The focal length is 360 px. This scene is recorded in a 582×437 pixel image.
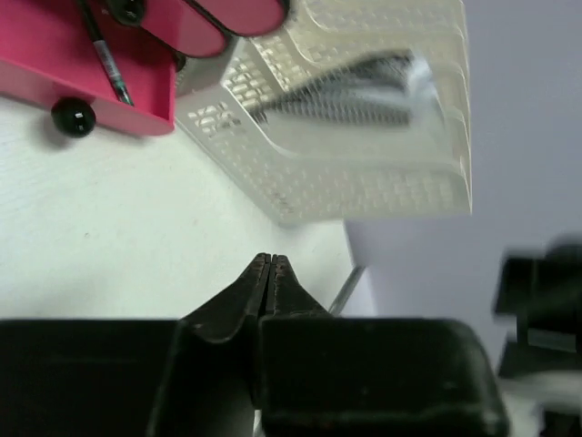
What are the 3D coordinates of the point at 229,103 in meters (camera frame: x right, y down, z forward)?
(-0.055, -0.119, 0.359)

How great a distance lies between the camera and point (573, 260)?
0.934 ft

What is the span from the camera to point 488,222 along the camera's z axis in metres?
0.701

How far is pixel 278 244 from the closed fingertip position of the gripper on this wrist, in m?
0.414

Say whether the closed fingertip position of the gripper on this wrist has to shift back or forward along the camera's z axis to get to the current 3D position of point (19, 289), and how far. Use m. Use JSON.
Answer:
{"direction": "forward", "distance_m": 0.113}

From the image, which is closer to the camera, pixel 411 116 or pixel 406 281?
pixel 411 116

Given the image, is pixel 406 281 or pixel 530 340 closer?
pixel 530 340

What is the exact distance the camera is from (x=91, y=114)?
274 millimetres

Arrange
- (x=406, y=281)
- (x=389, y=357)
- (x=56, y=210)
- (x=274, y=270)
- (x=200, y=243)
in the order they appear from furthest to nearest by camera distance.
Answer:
1. (x=406, y=281)
2. (x=200, y=243)
3. (x=56, y=210)
4. (x=274, y=270)
5. (x=389, y=357)

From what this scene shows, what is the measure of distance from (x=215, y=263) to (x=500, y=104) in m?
0.548

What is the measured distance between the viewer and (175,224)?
394 mm

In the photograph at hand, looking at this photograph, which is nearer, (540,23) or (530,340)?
(530,340)

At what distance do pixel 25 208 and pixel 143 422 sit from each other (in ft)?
1.000

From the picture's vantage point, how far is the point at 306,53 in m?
0.515

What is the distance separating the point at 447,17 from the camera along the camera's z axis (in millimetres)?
516

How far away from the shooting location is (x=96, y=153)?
32.1 cm

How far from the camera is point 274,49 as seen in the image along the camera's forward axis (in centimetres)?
47.7

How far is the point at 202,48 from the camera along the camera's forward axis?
309 millimetres

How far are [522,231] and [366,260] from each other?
328 mm

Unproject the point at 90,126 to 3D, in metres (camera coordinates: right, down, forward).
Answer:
(-0.150, -0.074, 0.274)

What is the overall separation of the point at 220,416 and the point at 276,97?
0.396 metres

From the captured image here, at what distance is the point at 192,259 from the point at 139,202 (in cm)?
9.1

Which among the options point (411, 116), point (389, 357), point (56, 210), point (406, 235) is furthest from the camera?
point (406, 235)

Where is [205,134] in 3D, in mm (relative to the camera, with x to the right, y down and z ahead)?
(-91, -101, 412)

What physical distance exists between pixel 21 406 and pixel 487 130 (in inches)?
29.12

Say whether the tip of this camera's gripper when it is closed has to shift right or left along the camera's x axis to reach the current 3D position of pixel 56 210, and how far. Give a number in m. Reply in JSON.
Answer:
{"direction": "left", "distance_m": 0.180}

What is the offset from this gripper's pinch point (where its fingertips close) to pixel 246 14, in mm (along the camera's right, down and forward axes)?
(-22, -171, 114)
